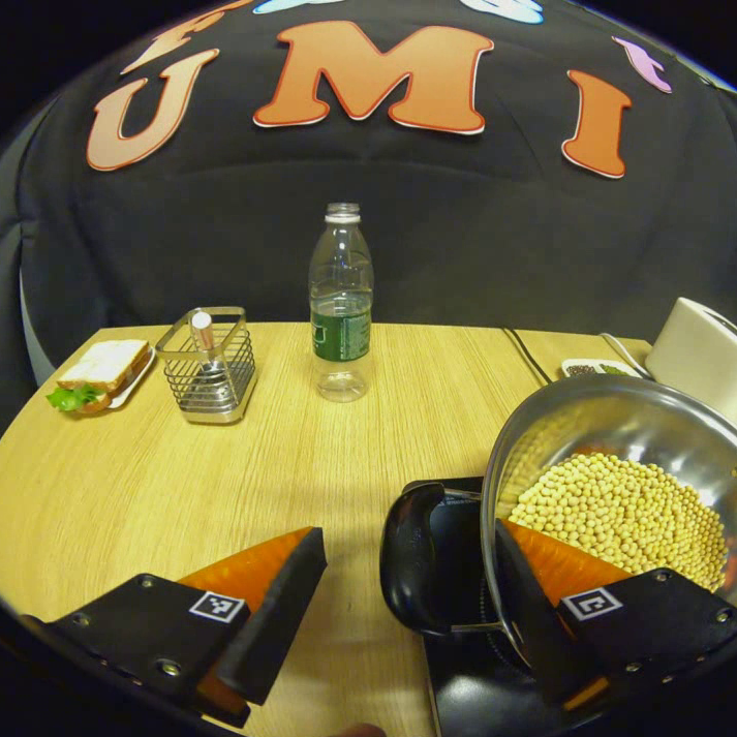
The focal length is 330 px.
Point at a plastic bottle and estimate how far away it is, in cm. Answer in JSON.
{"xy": [342, 262], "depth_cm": 28.5}
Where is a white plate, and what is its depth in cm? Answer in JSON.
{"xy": [122, 396], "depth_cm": 31.2}
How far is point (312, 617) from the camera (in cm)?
16.7
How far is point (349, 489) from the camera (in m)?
0.268
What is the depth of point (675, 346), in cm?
35.2
